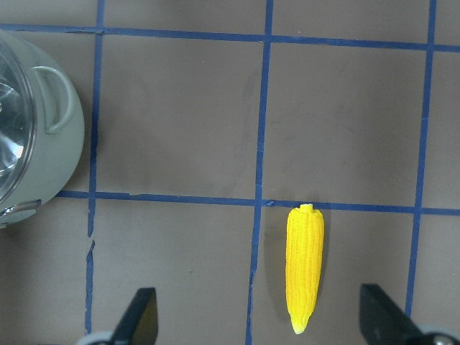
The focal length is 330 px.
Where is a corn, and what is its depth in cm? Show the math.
Location: (305, 222)
Endpoints: (285, 268), (319, 269)
Span in pixels = √((319 - 285)² + (269 - 268)²) = 34 px
Actual span ≈ 4.7 cm
Depth = focal length × actual span / span in pixels = 330 × 4.7 / 34 = 45.6 cm
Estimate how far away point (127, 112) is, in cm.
48.1
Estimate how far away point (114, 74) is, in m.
0.478
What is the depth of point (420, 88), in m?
0.477
